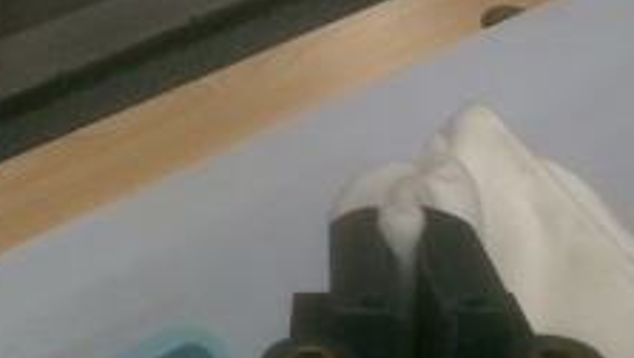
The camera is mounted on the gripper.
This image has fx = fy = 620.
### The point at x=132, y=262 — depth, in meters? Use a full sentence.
Relative to the camera, the point at x=132, y=262 sits at a depth of 0.373 m.

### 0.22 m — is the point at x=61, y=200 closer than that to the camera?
Nope.

